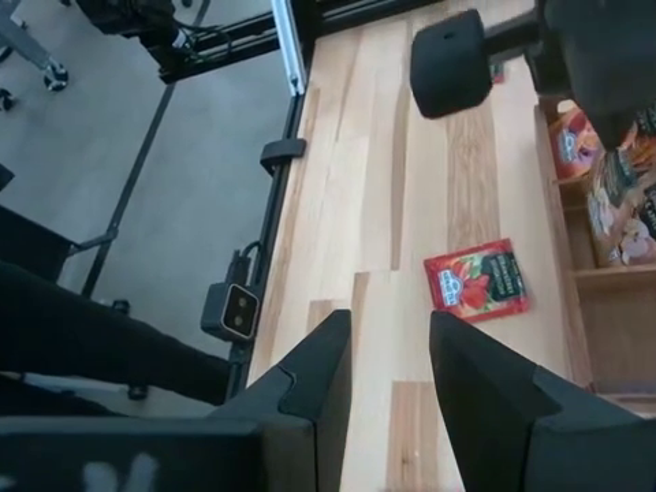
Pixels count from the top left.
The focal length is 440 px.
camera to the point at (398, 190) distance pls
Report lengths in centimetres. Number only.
44.8
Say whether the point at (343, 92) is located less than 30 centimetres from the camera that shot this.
Nope.
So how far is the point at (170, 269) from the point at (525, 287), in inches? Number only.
66.7
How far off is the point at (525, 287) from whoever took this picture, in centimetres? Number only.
34.9
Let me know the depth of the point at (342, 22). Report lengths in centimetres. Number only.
61.5
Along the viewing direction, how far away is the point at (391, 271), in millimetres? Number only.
407
